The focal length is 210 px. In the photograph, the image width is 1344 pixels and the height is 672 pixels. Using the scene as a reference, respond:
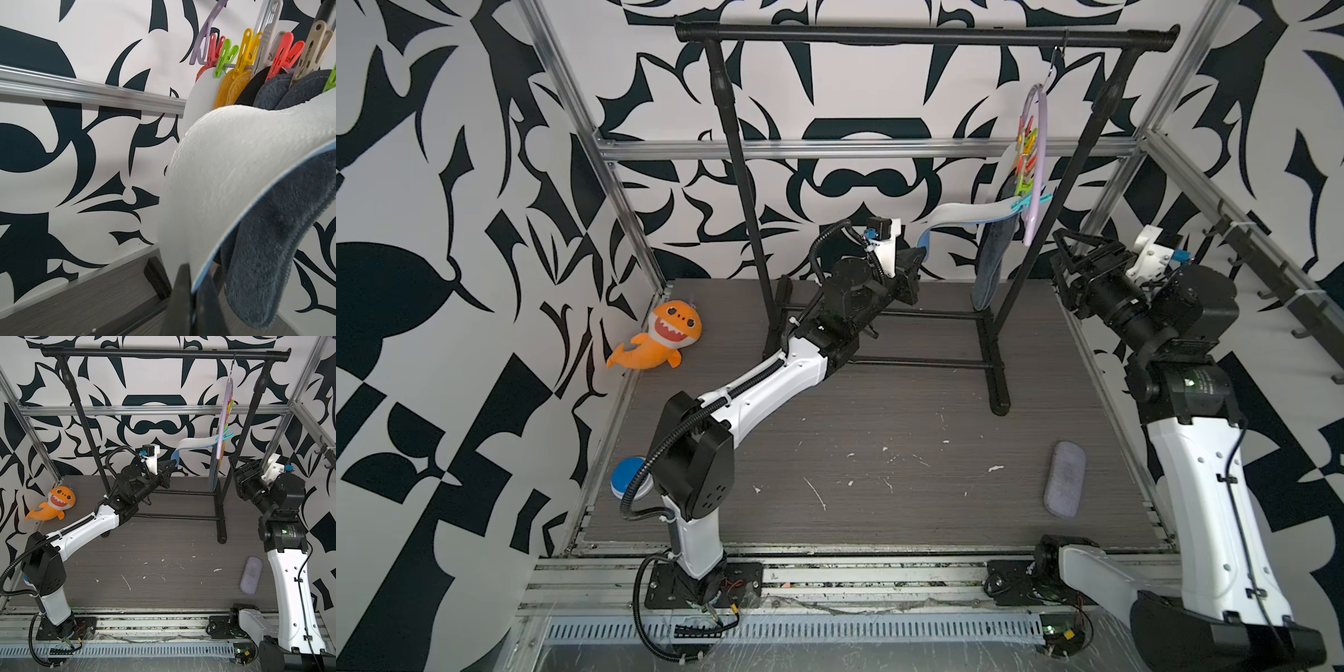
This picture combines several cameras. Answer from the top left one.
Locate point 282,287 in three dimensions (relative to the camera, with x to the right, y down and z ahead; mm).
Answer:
(80, 78, 139)

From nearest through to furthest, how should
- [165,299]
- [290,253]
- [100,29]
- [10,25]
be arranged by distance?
[290,253], [10,25], [100,29], [165,299]

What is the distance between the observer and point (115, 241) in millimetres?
574

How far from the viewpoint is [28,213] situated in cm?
40.8

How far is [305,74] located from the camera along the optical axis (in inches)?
5.80

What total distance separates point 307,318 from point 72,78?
76.3cm

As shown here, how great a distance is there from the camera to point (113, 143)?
0.451 meters

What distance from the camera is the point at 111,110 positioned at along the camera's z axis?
1.368 feet

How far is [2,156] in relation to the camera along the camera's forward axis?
0.346 metres

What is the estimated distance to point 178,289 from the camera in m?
0.078

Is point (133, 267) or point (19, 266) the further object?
point (133, 267)

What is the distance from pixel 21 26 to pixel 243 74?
0.296 metres

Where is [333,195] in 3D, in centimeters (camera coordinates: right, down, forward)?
(9.6, 1.5, 11.2)

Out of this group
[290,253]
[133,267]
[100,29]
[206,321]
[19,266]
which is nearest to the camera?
[206,321]

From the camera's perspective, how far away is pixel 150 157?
1.744ft

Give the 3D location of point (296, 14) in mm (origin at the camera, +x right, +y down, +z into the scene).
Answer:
(342, -383, 503)

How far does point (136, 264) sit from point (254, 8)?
0.718 metres

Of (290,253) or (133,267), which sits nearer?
(290,253)

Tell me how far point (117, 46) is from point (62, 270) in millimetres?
458

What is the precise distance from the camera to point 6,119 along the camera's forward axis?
1.078 feet

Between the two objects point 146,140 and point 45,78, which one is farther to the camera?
point 146,140

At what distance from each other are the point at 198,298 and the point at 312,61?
6.70 inches

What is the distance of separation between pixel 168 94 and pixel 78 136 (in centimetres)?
21.0
